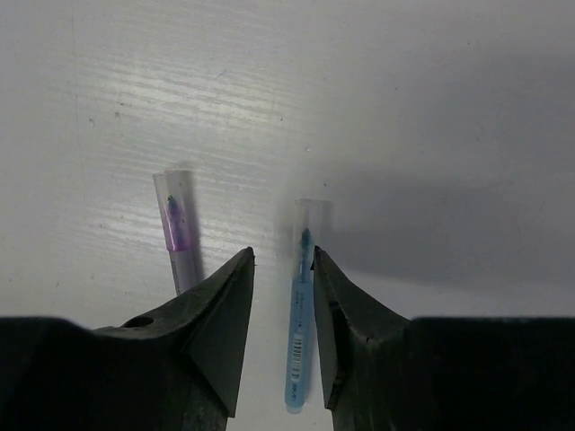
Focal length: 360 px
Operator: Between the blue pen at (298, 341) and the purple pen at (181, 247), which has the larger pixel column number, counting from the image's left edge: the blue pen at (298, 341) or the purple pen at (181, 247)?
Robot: the blue pen
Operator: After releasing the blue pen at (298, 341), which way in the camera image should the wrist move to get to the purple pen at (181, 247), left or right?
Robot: left
